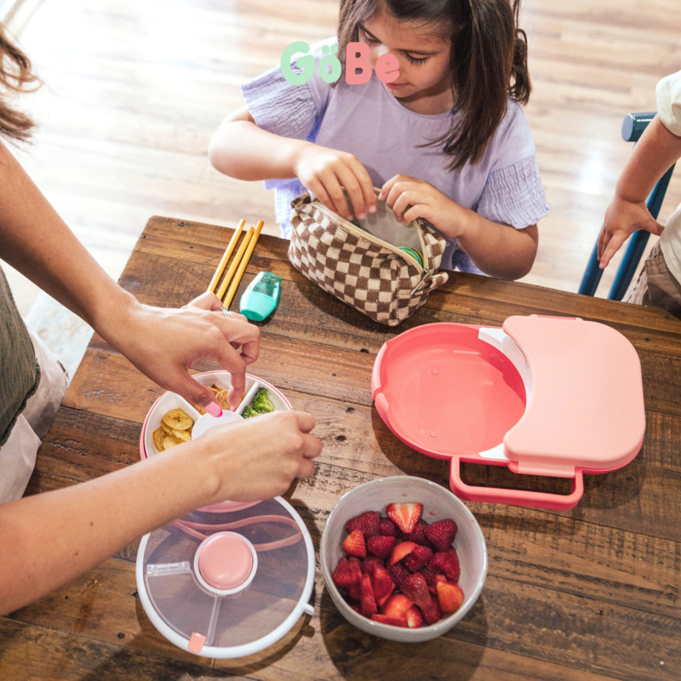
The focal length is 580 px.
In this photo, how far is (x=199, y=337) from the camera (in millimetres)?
768

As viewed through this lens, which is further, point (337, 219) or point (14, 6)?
point (14, 6)

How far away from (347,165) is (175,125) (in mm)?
1881

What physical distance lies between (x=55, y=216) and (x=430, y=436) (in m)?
0.60

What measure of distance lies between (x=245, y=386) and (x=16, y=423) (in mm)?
322

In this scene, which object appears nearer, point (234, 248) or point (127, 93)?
point (234, 248)

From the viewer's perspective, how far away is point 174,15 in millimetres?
2945

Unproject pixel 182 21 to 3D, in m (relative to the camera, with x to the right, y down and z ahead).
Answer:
(-0.80, -1.62, 2.93)

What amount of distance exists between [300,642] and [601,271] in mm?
1005

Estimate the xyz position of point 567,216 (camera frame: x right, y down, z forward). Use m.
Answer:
(0.90, -0.49, 2.29)

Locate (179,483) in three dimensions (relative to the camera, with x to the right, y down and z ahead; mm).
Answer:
(-172, 152, 612)

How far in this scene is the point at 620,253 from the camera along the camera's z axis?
7.02 feet

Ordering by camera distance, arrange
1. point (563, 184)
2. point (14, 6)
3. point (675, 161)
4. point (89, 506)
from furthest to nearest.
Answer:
point (14, 6)
point (563, 184)
point (675, 161)
point (89, 506)

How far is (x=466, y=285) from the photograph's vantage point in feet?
3.30

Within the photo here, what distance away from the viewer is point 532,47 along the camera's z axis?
2.85 meters

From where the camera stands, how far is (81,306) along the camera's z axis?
0.79 m

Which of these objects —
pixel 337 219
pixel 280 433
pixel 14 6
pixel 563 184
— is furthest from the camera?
pixel 14 6

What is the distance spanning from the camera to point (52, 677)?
649 millimetres

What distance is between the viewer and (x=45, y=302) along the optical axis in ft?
6.45

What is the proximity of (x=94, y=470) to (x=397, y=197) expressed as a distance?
0.60 metres

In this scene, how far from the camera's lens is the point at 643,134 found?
108 centimetres

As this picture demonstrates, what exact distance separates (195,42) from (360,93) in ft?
7.15

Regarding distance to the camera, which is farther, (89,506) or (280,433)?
(280,433)
